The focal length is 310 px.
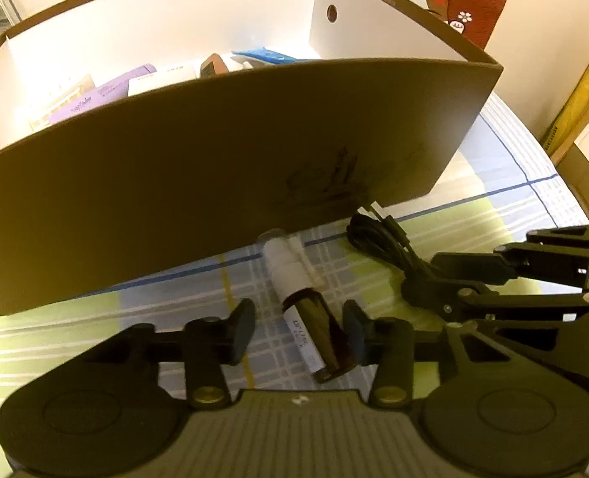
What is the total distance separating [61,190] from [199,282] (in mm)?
102

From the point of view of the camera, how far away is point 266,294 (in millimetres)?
178

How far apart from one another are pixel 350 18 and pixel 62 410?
0.32m

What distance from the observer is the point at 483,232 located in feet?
0.69

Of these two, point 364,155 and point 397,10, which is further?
point 397,10

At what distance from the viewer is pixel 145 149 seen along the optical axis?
0.312ft

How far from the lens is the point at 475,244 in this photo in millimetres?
205

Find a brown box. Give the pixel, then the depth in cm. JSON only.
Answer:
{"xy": [208, 162], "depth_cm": 11.3}

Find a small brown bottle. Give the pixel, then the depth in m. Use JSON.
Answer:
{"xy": [315, 332], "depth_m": 0.135}

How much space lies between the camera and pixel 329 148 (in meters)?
0.13

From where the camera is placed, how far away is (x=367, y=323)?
103 mm

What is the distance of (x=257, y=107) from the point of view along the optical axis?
0.326ft

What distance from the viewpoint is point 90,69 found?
9.43 inches

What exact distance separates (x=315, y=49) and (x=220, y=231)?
270mm

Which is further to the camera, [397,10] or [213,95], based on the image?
[397,10]

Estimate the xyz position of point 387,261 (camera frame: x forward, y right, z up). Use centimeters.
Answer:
(18.2, 5.6, -1.4)

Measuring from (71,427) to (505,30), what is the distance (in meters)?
1.04

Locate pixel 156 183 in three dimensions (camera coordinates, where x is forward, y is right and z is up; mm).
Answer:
(112, -54, 21)

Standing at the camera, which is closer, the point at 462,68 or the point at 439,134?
the point at 462,68
